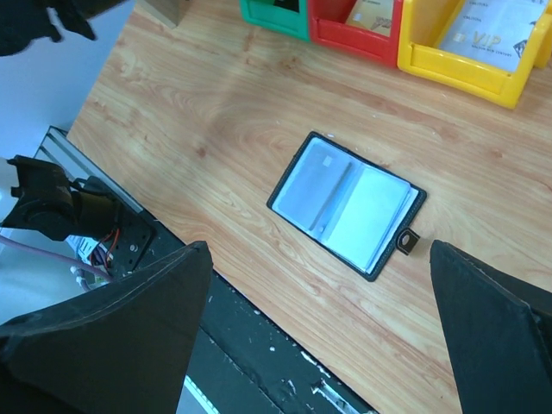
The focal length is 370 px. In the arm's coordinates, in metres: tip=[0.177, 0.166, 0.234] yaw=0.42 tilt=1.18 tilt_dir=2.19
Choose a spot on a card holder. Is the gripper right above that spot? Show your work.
Card holder: at (340, 197)
Spot straight below the gripper: (421, 278)
Error right in the picture ≈ -0.077 m
Error up in the picture ≈ 0.086 m
Picture right, in the arm's axes = (cos(yaw), sin(yaw)) = (cos(0.42), sin(0.42)) = (0.913, 0.408)
Picture up, in the arm's axes = (-sin(yaw), cos(yaw)) = (-0.408, 0.913)
Move = error right × picture right + error up × picture up = -0.077 × (0.913, 0.408) + 0.086 × (-0.408, 0.913) = (-0.105, 0.047) m
Target = tip + move = (0.177, 0.166) + (-0.105, 0.047) = (0.072, 0.213) m
Distance to move = √((-0.105)² + 0.047²) = 0.115 m
Lined up (within 0.02 m)? 0.115 ≥ 0.02, so no
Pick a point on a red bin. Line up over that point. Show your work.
Red bin: at (335, 34)
Spot straight below the gripper: (421, 278)
Error right in the picture ≈ -0.065 m
Error up in the picture ≈ 0.260 m
Picture right, in the arm's axes = (cos(yaw), sin(yaw)) = (cos(0.42), sin(0.42)) = (0.913, 0.408)
Picture up, in the arm's axes = (-sin(yaw), cos(yaw)) = (-0.408, 0.913)
Move = error right × picture right + error up × picture up = -0.065 × (0.913, 0.408) + 0.260 × (-0.408, 0.913) = (-0.165, 0.211) m
Target = tip + move = (0.177, 0.166) + (-0.165, 0.211) = (0.012, 0.377) m
Distance to move = √((-0.165)² + 0.211²) = 0.268 m
Already lined up (within 0.02 m)? 0.268 ≥ 0.02, so no
